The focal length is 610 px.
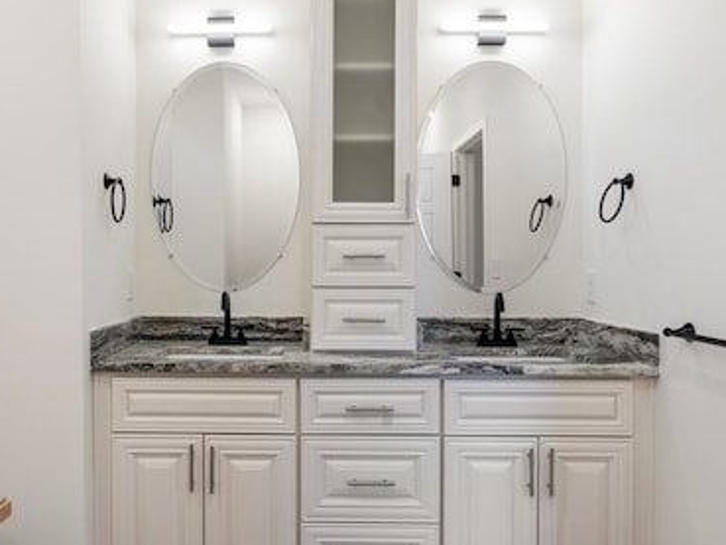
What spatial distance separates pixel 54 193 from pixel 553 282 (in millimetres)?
2024

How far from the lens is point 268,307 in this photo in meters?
2.62

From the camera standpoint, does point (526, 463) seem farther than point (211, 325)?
No

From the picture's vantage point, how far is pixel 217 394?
2059mm

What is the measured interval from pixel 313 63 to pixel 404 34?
0.36 metres

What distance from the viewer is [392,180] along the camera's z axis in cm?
235

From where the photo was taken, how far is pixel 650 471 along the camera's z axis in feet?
7.06

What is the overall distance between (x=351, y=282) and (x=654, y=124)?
114 cm

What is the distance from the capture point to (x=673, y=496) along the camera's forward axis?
2038 mm

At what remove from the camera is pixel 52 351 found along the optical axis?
75.3 inches

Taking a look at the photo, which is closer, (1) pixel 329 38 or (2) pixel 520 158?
(1) pixel 329 38

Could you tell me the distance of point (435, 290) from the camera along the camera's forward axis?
2.69m

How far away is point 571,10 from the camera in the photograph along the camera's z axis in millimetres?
2737

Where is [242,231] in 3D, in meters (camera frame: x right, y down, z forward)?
(-0.53, -0.18, 2.60)

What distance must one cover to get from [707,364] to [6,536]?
2.25 m

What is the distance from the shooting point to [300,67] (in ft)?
8.64

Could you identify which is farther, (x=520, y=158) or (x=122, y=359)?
(x=520, y=158)

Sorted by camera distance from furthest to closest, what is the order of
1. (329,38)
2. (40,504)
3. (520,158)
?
(520,158)
(329,38)
(40,504)

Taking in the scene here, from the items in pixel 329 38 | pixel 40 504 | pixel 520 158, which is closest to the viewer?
pixel 40 504

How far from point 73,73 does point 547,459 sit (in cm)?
204

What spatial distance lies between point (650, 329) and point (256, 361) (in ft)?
4.38

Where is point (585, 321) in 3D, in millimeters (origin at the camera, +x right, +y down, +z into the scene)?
(907, 207, 2655)

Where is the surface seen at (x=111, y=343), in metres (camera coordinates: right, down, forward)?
(-0.94, 0.26, 2.17)
